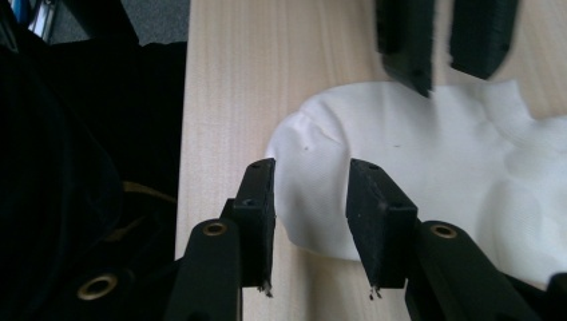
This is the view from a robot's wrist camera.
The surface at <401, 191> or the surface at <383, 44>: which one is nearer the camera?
Pretty sure it's the surface at <401, 191>.
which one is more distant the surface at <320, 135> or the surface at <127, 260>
The surface at <127, 260> sits farther back.
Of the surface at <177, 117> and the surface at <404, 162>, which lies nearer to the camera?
Should be the surface at <404, 162>.
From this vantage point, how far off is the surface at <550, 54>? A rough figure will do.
Close to 15 cm.
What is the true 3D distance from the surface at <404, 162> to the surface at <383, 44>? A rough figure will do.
6 cm
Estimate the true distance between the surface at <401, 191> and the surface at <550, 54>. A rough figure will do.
I'd say 15 cm.
